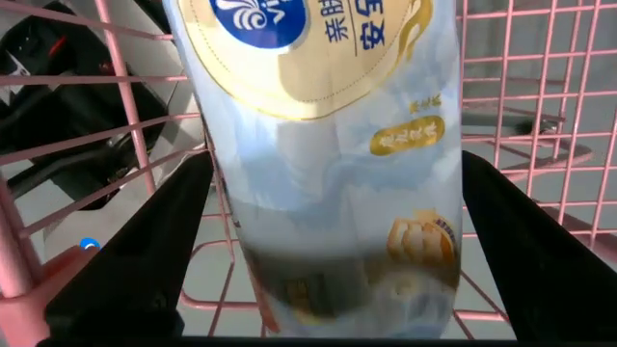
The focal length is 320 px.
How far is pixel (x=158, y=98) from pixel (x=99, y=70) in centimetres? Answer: 11.7cm
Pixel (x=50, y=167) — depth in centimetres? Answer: 72.2cm
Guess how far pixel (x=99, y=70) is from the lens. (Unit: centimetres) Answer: 58.1cm
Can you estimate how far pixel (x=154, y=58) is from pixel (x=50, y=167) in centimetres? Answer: 40.0cm
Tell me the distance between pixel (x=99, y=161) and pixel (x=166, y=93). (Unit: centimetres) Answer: 30.9cm
